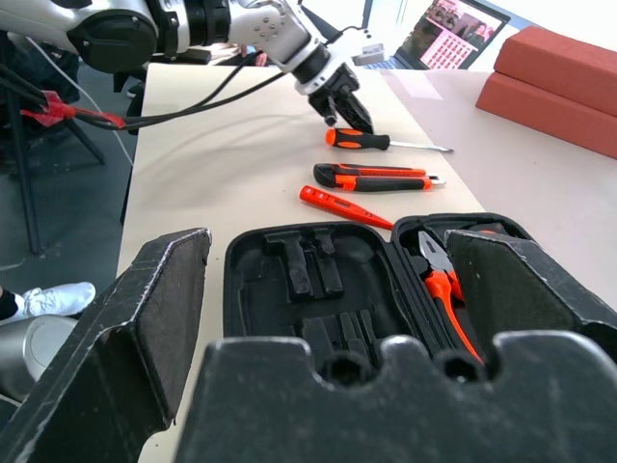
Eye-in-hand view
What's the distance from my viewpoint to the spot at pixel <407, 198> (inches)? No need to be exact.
18 inches or so.

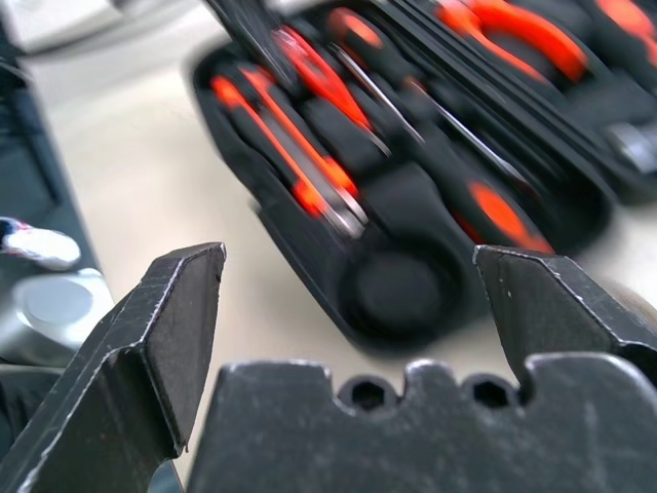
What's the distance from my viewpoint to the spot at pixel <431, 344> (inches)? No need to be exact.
7 inches or so.

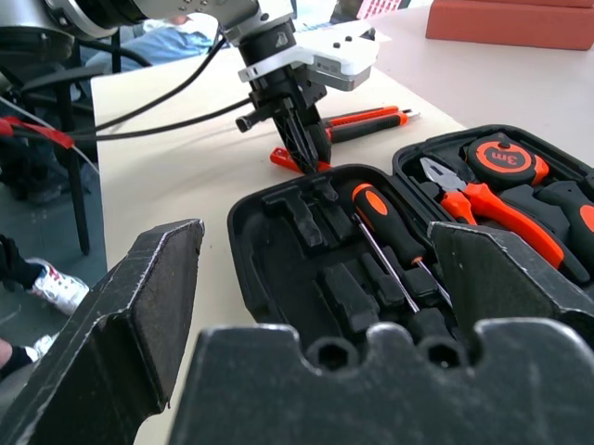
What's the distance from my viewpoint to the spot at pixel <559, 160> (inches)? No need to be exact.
12 inches or so.

